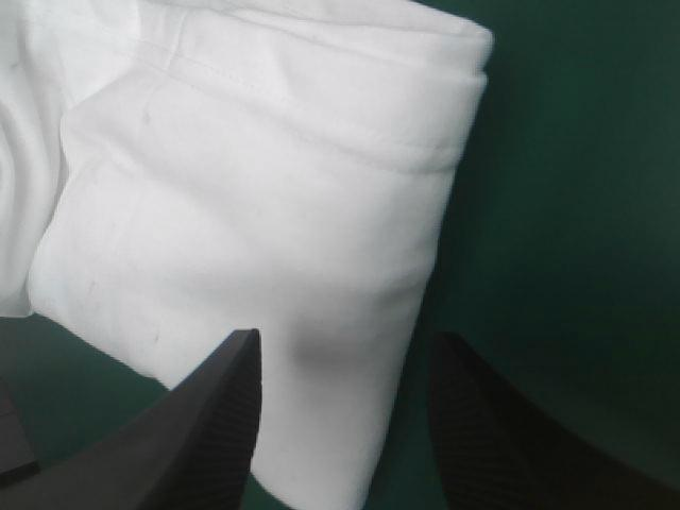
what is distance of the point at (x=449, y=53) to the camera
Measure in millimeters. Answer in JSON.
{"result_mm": 120}
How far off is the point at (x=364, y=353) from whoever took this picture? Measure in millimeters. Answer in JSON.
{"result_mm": 150}
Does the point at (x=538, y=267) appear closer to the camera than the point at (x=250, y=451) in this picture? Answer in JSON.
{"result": false}
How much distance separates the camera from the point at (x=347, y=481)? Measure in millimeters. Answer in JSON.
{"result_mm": 163}
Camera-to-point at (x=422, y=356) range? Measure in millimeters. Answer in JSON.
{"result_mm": 167}
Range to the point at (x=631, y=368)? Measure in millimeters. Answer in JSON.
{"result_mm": 123}
